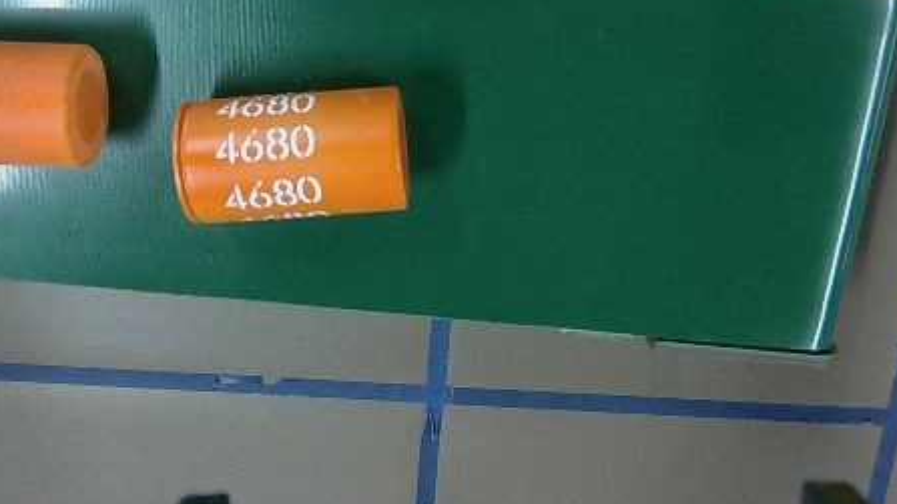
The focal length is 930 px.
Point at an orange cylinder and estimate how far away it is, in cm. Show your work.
Location: (287, 153)
Endpoints: (175, 163), (404, 148)
Apparent span = √((404 − 175)² + (163 − 148)²) = 229 px
Real span ≈ 8.3 cm
Depth = focal length × real span ÷ apparent span = 930 × 8.3 ÷ 229 = 33.7 cm
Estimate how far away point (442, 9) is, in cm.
34.9
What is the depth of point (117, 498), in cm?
49.0
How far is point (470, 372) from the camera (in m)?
0.47
